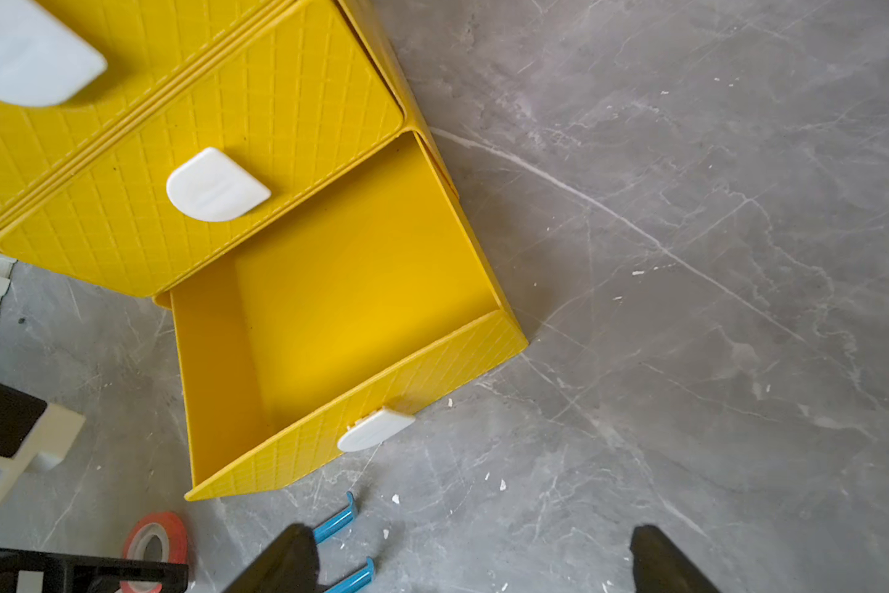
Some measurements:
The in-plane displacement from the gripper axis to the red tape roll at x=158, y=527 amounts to 21cm left and 16cm down.
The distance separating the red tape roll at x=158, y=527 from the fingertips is 30cm.
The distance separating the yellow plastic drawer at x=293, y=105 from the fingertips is 18cm.
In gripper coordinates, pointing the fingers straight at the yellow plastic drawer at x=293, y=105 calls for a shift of 8cm left and 8cm up.
